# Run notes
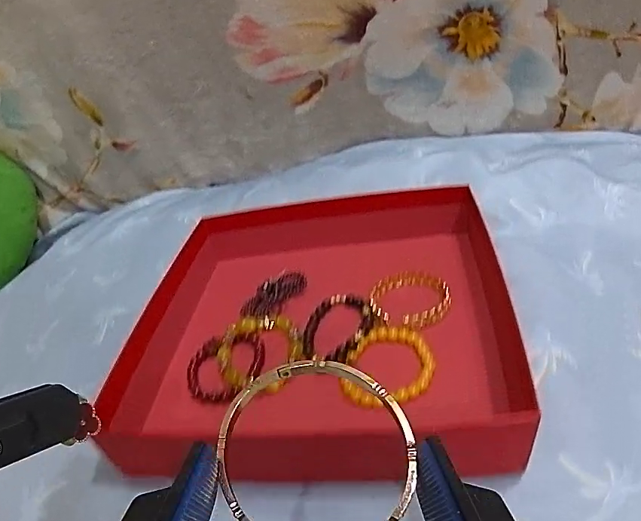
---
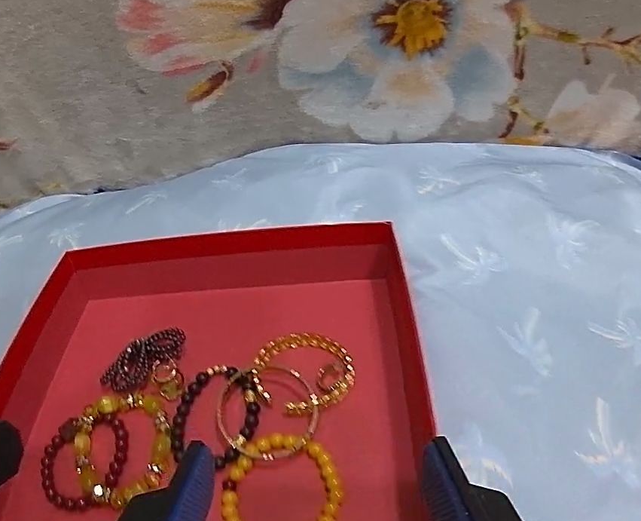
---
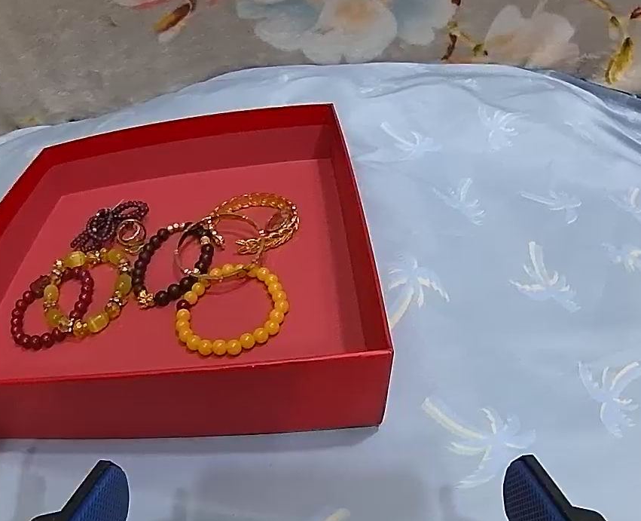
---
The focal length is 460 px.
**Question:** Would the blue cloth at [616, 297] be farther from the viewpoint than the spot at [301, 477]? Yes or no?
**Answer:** yes

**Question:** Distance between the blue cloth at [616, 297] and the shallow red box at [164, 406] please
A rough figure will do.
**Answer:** approximately 25 centimeters

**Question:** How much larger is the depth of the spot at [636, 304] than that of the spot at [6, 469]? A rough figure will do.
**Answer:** approximately 7 centimeters

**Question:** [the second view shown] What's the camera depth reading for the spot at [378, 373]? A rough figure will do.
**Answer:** approximately 26 centimeters

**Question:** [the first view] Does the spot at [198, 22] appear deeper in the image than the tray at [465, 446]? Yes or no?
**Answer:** yes

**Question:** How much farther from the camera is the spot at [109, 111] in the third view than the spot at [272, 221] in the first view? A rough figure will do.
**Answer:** 10 centimeters

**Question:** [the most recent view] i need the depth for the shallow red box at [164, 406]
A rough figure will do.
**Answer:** approximately 17 centimeters

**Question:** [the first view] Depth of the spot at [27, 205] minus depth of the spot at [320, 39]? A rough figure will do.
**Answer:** approximately 12 centimeters

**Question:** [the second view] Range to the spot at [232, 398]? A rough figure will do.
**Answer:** approximately 25 centimeters

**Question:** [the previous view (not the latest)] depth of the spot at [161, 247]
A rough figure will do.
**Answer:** approximately 31 centimeters

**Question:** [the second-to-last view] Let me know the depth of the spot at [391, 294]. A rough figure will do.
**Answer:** approximately 30 centimeters

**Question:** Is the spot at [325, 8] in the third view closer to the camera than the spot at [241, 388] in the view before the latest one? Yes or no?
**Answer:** no

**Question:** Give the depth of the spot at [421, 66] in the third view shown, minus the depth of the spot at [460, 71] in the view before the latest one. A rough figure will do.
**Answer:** 7 centimeters

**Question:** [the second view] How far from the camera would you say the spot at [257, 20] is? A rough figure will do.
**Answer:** approximately 37 centimeters

